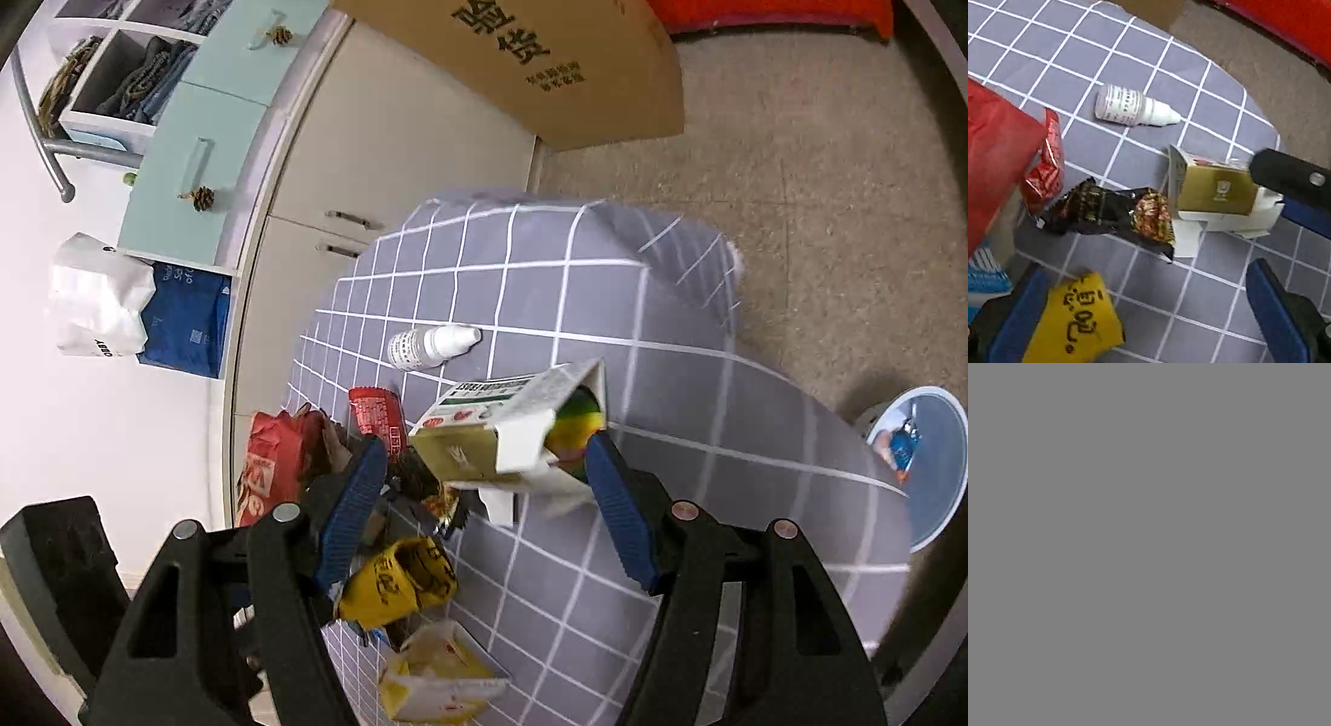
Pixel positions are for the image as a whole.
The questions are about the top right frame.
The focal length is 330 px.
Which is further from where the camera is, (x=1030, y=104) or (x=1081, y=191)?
(x=1030, y=104)

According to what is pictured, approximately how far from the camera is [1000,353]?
7.0 cm

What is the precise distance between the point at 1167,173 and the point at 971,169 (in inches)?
5.40

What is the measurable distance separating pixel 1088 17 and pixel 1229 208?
197mm

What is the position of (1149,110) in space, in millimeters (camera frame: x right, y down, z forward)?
(0, -48, 220)

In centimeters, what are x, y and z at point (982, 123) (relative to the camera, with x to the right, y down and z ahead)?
(-7.2, -2.5, 12.6)

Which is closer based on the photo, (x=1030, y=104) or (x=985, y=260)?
(x=985, y=260)

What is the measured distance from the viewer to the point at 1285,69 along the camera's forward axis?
1.26 metres

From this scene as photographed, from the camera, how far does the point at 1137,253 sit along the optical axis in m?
0.21

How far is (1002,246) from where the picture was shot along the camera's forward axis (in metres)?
0.16

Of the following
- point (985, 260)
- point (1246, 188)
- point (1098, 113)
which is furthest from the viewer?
point (1098, 113)

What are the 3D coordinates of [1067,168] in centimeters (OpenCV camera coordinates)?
(-5.5, -0.9, 21.5)

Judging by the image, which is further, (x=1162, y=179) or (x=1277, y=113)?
(x=1277, y=113)

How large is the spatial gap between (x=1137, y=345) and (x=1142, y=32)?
242 millimetres

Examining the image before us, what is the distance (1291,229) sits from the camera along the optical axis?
0.24 metres

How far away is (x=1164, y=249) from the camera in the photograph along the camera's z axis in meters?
0.20

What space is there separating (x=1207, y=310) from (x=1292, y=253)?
8.2cm

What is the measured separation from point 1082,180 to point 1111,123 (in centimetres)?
4.6

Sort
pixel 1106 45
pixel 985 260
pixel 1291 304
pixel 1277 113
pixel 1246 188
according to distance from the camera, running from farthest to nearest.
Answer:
pixel 1277 113
pixel 1106 45
pixel 1246 188
pixel 985 260
pixel 1291 304

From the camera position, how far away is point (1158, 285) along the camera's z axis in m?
0.20

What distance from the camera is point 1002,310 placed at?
81 mm

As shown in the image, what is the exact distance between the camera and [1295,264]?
0.23 meters

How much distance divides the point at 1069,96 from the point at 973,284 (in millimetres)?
147
